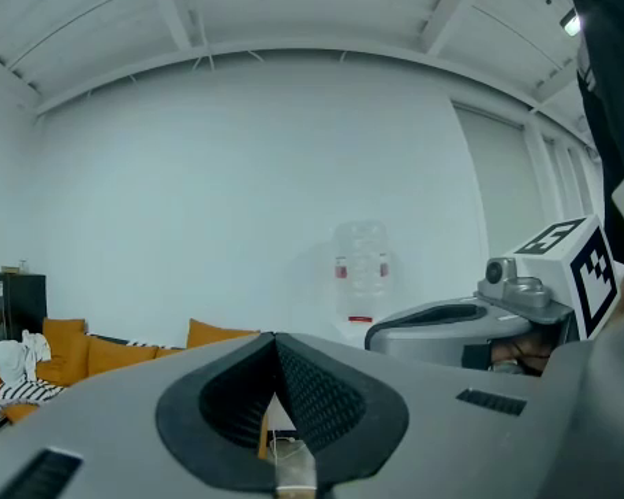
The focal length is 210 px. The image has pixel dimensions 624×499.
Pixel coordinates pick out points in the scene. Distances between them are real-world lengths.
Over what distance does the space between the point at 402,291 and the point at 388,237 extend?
34.9 centimetres

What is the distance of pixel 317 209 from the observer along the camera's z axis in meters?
1.25

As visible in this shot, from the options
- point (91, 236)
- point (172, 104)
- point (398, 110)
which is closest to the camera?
point (91, 236)

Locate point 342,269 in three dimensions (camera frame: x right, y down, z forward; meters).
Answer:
(0.146, 0.096, 1.012)

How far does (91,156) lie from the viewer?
98.0 centimetres

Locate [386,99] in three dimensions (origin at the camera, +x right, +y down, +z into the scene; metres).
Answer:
(0.627, -1.153, 1.392)

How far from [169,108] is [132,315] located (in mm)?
1540

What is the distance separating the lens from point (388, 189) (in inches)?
52.38

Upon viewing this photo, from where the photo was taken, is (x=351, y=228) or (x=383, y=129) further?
(x=383, y=129)

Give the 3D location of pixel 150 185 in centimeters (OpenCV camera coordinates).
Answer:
(-106.5, -42.3, 107.4)

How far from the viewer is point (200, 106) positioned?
1.16m

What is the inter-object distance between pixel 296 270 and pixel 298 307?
218mm

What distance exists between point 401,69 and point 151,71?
2.25 metres

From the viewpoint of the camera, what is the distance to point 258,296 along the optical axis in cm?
116.0

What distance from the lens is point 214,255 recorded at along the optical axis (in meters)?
1.13

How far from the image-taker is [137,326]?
1012 millimetres

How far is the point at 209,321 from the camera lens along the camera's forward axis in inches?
43.30

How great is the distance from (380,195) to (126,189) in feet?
5.70

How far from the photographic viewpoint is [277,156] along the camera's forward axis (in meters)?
1.23

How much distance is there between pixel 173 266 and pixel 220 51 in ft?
5.38

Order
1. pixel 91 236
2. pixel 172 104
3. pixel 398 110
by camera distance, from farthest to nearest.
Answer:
pixel 398 110 → pixel 172 104 → pixel 91 236
